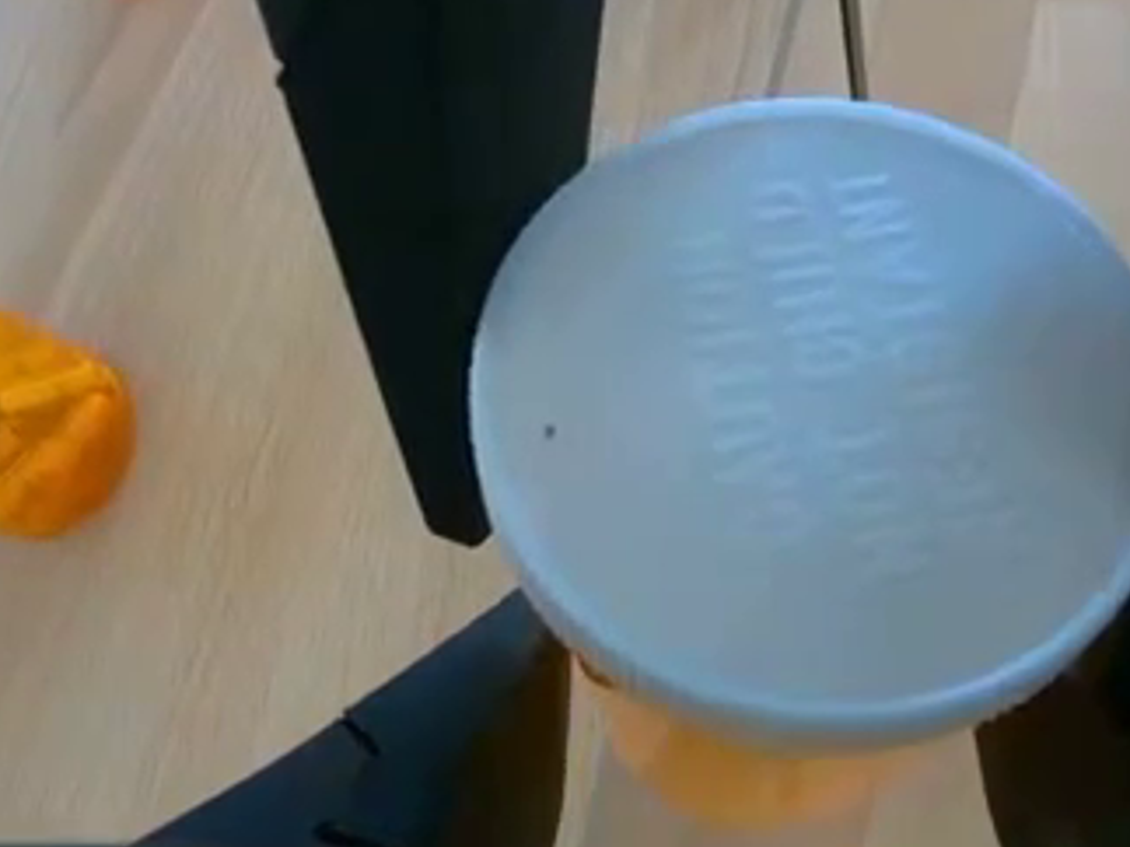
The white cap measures 4.5 centimetres across.
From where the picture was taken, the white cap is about 7.3 centimetres away.
